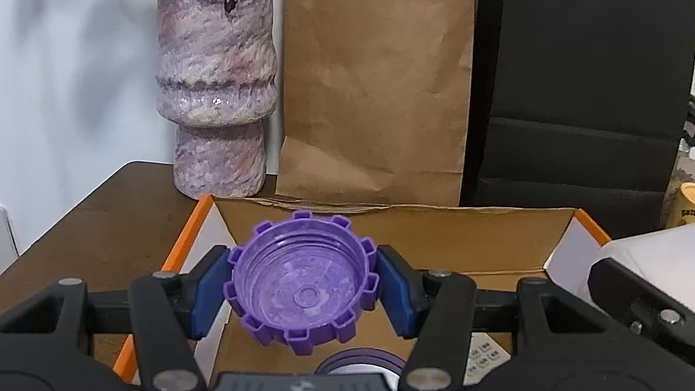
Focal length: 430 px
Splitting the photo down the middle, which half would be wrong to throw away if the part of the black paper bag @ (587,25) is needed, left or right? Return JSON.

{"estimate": "right"}

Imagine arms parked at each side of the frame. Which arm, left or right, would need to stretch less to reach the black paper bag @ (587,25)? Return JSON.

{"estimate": "right"}

